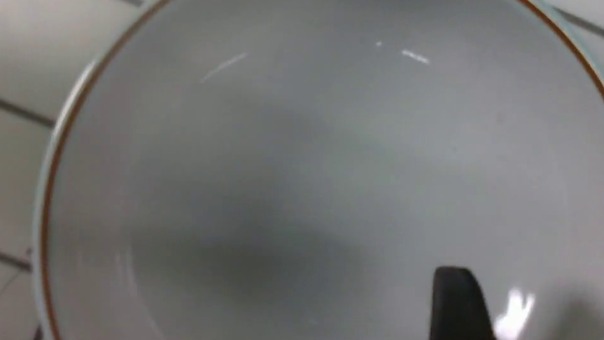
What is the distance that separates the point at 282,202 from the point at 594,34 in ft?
0.347

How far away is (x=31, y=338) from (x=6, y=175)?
49mm

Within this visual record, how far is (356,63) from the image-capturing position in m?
0.170

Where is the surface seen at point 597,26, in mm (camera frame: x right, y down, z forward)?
(88, -43, 164)

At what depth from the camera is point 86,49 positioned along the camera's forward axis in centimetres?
17.6

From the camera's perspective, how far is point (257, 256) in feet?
0.578

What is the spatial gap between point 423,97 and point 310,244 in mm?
56

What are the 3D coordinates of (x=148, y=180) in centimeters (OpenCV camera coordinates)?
(-4.4, 0.3, 17.4)

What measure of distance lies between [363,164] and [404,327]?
5.2 cm

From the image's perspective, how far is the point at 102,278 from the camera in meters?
0.170

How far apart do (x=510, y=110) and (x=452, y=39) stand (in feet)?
0.091

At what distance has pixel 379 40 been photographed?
16.8 cm

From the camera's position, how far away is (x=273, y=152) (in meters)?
0.174

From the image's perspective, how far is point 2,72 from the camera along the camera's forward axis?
0.177 metres

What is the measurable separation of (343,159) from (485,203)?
4.5cm

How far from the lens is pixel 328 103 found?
0.563 ft

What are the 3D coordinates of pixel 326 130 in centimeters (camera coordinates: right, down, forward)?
(0.7, -1.2, 17.2)

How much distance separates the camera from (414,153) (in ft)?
0.561
